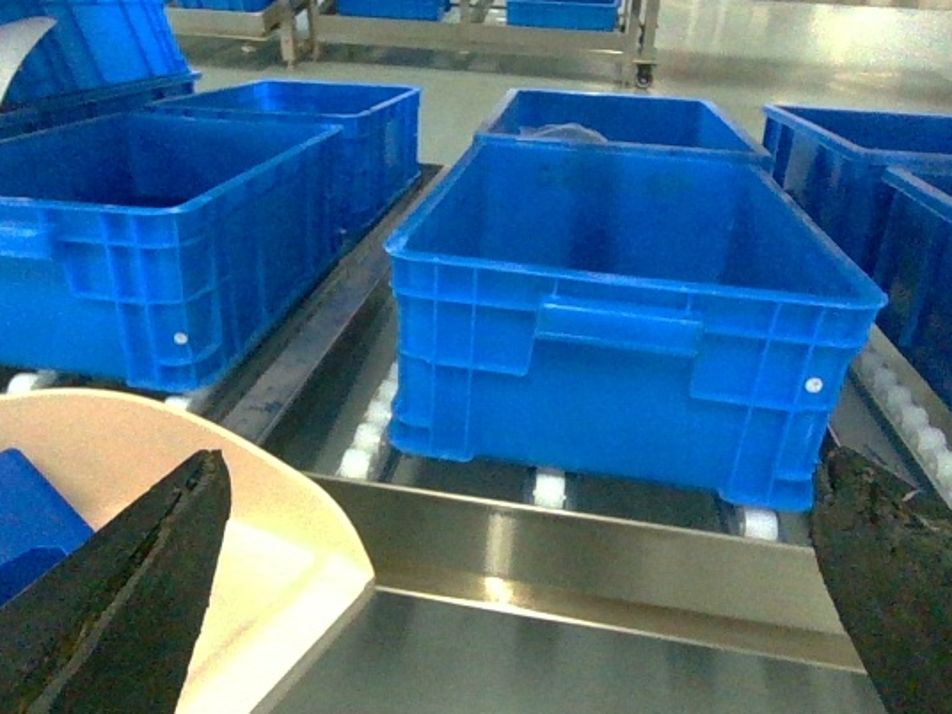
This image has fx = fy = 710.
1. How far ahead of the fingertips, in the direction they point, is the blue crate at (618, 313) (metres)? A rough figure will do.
0.31
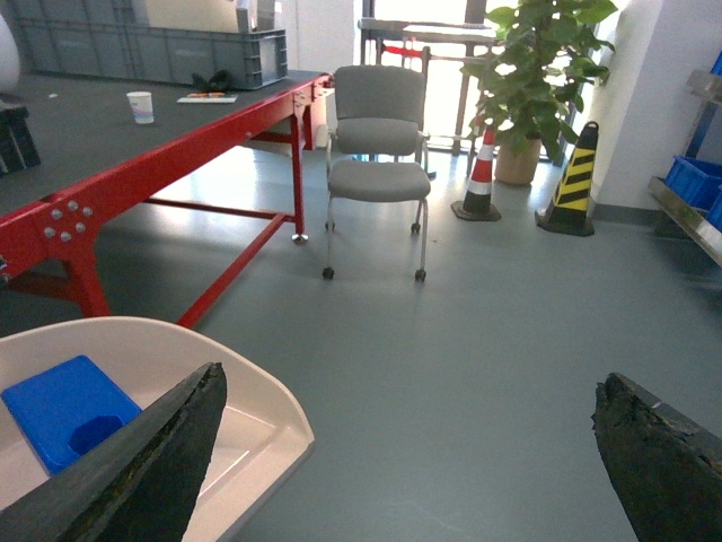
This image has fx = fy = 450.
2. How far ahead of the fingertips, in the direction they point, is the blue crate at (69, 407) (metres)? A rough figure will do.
0.10
